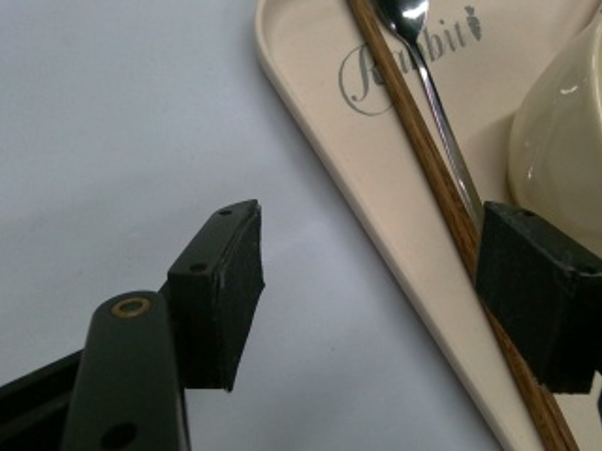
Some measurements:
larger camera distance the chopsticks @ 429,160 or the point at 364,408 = chopsticks @ 429,160
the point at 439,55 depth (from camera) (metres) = 0.197
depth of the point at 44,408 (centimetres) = 6.5
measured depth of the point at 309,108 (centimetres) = 16.7
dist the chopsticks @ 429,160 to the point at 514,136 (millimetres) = 42
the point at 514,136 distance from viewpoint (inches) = 7.0
